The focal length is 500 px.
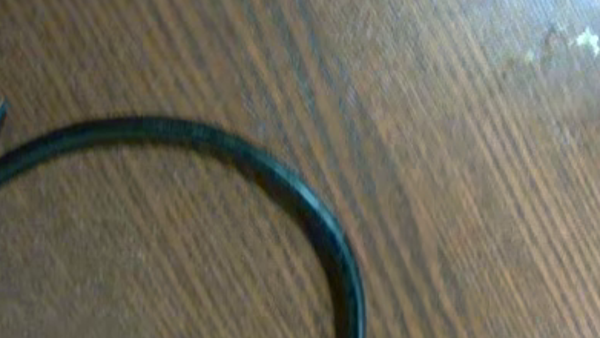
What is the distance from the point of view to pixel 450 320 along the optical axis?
0.134m

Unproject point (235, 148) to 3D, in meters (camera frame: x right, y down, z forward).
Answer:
(-0.017, -0.005, 0.136)

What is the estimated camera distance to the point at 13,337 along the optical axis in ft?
0.487

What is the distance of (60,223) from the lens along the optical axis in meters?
0.145

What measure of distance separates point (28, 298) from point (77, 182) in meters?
0.038

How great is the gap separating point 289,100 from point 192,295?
0.200ft

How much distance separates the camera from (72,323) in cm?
14.6

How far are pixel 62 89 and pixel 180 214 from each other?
0.047 m

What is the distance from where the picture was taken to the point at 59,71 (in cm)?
14.3

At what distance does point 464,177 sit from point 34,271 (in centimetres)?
12.4

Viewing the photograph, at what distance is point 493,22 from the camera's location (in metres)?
0.129

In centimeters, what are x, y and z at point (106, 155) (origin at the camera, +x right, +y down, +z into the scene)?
(-5.3, -0.3, 14.2)

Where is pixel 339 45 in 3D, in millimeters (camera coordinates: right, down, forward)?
(11, -33, 134)

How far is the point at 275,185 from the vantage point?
0.451ft

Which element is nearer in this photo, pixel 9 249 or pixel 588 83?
pixel 588 83

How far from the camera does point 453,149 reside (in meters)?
0.132

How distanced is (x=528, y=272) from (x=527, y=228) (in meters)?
0.012

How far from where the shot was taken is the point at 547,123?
128mm

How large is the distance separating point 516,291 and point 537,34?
6.9cm
